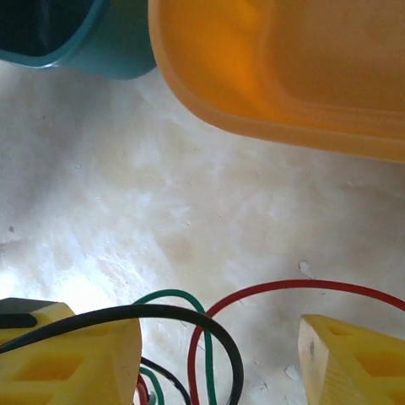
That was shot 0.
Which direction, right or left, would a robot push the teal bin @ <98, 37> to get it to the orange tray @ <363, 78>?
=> right
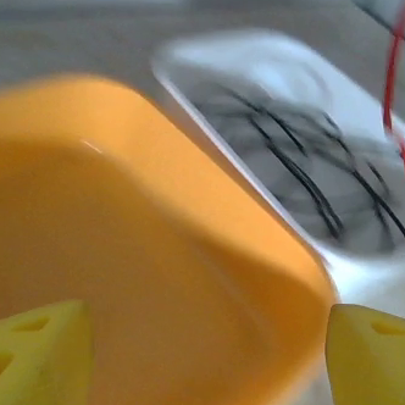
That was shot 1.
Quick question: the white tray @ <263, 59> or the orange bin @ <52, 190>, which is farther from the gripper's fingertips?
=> the white tray
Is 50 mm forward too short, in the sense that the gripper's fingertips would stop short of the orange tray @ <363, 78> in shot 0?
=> yes
